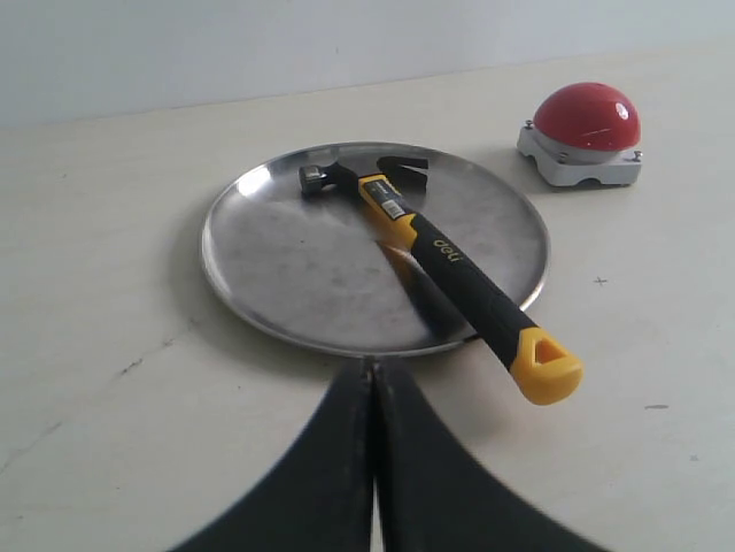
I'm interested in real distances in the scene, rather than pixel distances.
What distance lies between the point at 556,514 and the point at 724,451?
0.345 ft

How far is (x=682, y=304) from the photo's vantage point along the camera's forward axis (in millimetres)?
393

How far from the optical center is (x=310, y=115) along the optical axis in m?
0.620

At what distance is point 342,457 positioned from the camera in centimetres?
8.0

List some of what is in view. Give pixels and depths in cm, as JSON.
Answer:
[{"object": "hammer", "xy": [448, 262], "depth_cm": 36.4}, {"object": "plate", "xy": [288, 265], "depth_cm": 41.6}, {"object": "red button", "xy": [586, 119], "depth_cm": 47.8}]

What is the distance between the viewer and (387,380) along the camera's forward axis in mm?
104

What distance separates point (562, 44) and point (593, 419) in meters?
0.583

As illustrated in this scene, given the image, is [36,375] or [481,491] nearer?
[481,491]

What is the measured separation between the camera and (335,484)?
72mm

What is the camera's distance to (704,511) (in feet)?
0.915

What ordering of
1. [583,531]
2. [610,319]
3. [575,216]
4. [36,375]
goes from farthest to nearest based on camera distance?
[575,216], [610,319], [36,375], [583,531]

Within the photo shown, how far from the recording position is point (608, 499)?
283 millimetres

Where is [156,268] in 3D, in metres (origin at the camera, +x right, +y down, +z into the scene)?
(-0.152, 0.013, 0.415)

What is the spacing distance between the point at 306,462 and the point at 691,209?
49.7cm

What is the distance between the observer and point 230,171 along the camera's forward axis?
524 millimetres

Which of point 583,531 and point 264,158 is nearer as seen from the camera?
point 583,531

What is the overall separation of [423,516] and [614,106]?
0.484 meters

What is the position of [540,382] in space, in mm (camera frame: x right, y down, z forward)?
(87, 65, 282)
